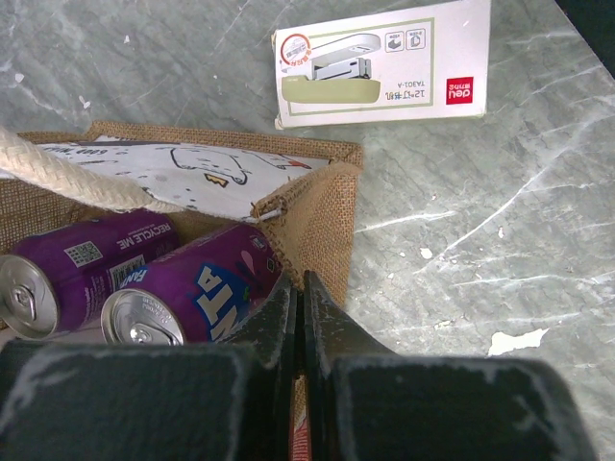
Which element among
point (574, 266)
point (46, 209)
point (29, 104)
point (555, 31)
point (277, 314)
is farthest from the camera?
point (29, 104)

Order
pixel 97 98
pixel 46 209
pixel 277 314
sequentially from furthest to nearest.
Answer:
1. pixel 97 98
2. pixel 46 209
3. pixel 277 314

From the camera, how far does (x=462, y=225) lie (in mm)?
237

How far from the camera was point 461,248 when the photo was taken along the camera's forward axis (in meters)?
0.241

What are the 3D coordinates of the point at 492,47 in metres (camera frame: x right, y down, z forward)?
(0.103, -0.103, 0.206)

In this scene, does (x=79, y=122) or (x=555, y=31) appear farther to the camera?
(x=79, y=122)

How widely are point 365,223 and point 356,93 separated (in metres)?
0.090

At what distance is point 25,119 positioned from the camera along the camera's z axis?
0.333 metres

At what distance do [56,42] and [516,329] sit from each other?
0.406 metres

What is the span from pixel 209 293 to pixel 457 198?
0.159m

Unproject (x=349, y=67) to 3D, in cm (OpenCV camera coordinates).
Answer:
(2.3, -8.7, 19.8)

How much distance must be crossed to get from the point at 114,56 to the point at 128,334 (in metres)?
0.215

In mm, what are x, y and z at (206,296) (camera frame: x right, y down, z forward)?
(-53, 33, 199)

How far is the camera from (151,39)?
0.271 metres

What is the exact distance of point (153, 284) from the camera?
0.188 metres

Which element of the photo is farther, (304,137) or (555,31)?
(304,137)

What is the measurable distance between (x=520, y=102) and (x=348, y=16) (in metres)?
0.112

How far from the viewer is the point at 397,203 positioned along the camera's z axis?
0.810ft

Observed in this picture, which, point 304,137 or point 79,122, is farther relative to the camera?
point 79,122

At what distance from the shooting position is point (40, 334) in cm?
22.3

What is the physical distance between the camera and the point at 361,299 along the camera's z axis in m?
0.274

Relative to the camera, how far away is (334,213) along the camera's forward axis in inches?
9.80

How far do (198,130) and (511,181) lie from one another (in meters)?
0.212
